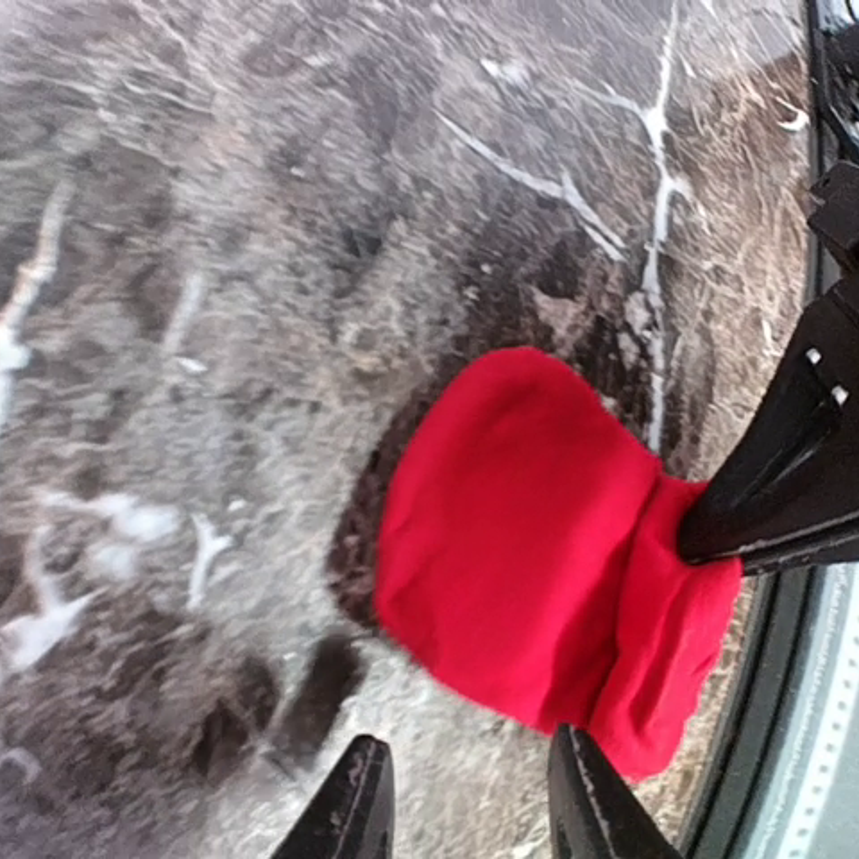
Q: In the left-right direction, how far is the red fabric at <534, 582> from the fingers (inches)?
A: right 0.6 in
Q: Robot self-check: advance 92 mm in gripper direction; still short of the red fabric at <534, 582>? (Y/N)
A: N
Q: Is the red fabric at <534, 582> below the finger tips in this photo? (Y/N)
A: N
